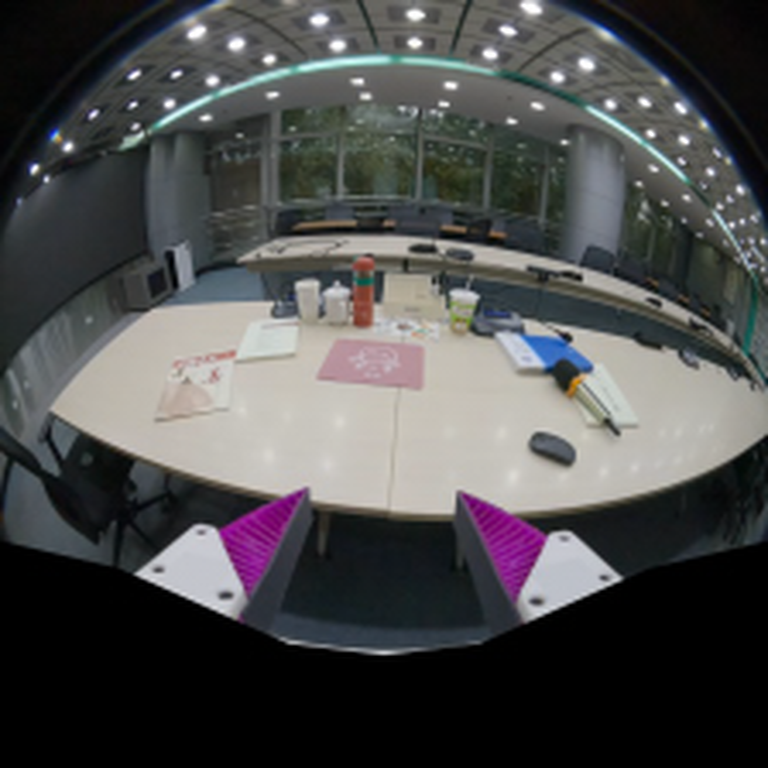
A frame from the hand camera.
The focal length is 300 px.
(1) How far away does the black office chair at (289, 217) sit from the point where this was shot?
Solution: 409.1 cm.
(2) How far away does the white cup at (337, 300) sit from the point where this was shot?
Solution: 91.0 cm.
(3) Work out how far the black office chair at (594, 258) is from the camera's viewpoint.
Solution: 292.8 cm.
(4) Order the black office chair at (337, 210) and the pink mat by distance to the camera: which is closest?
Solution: The pink mat.
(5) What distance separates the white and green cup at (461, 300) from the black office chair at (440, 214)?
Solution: 440.0 cm.
